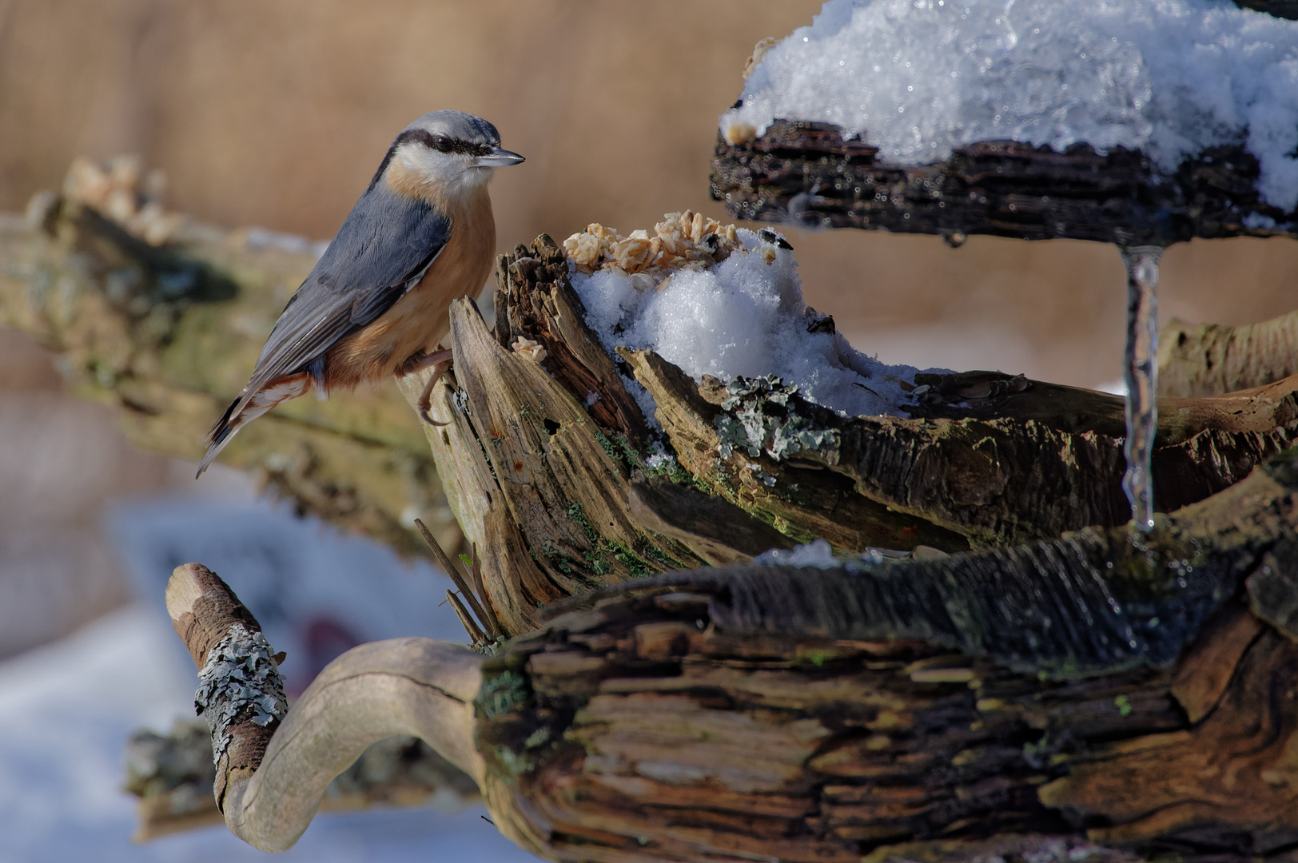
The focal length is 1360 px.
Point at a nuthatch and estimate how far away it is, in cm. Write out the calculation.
Location: (386, 272)
Endpoints: (201, 471), (495, 129)
Span in pixels = √((495 − 201)² + (471 − 129)²) = 451 px
Physical span ≈ 13.0 cm
Distance = focal length × physical span ÷ span in pixels = 1360 × 13.0 ÷ 451 = 39.2 cm
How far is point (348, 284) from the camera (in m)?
0.385
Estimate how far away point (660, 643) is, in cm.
21.9
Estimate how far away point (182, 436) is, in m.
0.548
